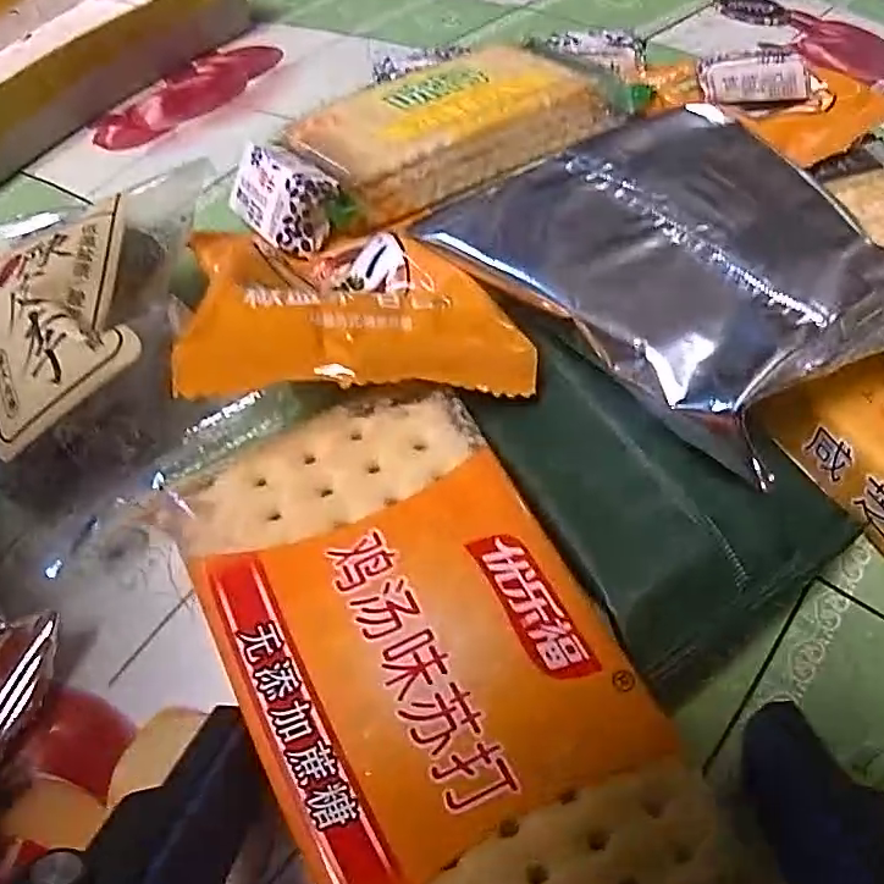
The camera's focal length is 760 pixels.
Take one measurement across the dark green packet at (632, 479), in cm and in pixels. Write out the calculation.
Physical size: about 6.2 cm
Endpoints: (540, 382), (764, 618)
Size in pixels = sqrt((764 - 540)^2 + (618 - 382)^2) = 325 px
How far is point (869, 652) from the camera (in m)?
0.127
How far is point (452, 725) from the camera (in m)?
0.102
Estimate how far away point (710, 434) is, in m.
0.124
